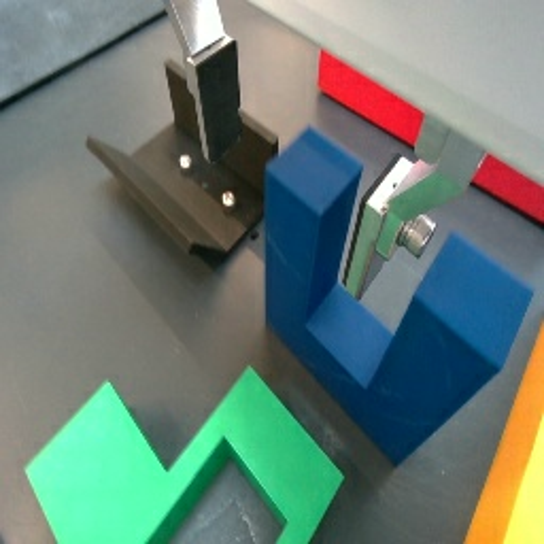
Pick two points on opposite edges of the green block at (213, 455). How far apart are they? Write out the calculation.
True size ≈ 13.6 cm
Opposite edges: (37, 455), (326, 455)
Apparent size = 326 − 37 = 289 px
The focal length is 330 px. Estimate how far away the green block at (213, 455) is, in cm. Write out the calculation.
Depth = focal length × true size / apparent size = 330 × 13.6 / 289 = 15.5 cm
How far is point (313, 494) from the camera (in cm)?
14.8
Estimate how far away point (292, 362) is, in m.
0.207
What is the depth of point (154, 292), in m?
0.231
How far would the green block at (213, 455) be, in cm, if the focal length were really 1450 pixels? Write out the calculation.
Depth = focal length × true size / apparent size = 1450 × 13.6 / 289 = 68.2 cm
